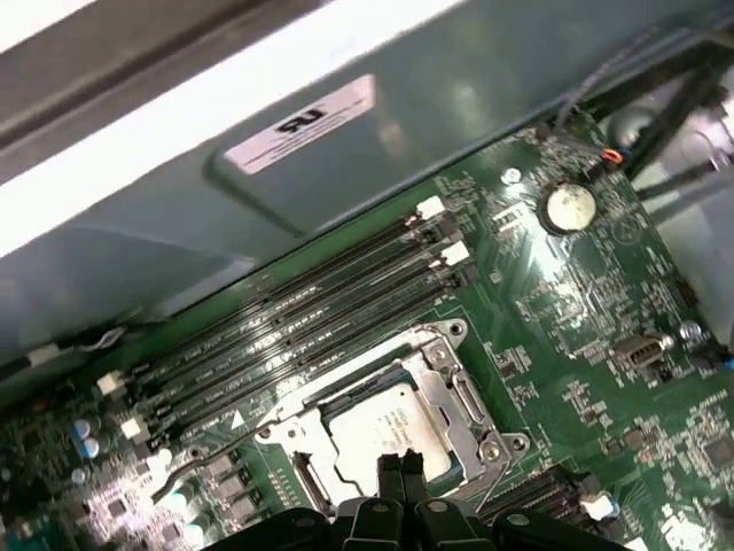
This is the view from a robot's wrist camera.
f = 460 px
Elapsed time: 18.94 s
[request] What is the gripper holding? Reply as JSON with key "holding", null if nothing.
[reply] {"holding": null}
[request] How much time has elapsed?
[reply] The elapsed time is 18.94 s.
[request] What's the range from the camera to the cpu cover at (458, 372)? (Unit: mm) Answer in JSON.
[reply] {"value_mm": 189}
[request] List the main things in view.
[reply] Motherboard, CPU, socket frame, memory slots, coin battery, metal case, label, gripper
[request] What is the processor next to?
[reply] The memory slots
